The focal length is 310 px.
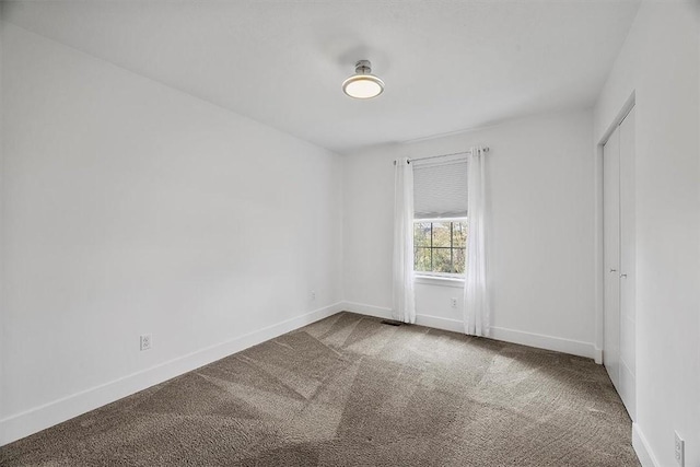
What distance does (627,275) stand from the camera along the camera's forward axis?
7.41ft

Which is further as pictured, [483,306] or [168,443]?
[483,306]

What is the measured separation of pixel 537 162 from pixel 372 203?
86.4 inches

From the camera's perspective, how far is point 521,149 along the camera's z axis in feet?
11.9

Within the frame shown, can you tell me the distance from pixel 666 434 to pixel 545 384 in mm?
1255

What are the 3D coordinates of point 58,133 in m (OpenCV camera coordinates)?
(-2.01, -0.69, 2.16)

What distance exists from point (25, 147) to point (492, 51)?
321 cm

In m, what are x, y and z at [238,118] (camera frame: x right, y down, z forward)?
(-1.21, -1.25, 3.41)

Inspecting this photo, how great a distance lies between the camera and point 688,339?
4.16 feet

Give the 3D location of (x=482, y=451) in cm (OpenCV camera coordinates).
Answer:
(80, 131, 189)

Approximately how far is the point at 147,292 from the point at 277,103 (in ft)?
6.95

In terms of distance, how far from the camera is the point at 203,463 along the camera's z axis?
70.3 inches

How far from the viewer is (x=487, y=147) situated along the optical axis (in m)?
3.82

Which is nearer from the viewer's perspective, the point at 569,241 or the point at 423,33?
the point at 423,33

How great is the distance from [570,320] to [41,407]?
15.1ft

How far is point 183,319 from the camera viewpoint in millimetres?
2920

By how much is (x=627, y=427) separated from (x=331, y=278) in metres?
3.57

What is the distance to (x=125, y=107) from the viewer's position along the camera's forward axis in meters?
2.51

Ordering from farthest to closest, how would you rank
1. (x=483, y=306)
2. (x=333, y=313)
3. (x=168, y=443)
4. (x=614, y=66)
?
(x=333, y=313)
(x=483, y=306)
(x=614, y=66)
(x=168, y=443)

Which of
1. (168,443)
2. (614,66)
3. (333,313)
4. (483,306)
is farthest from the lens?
(333,313)

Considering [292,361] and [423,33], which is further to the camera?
[292,361]

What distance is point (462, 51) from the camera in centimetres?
225

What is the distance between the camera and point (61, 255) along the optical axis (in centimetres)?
217
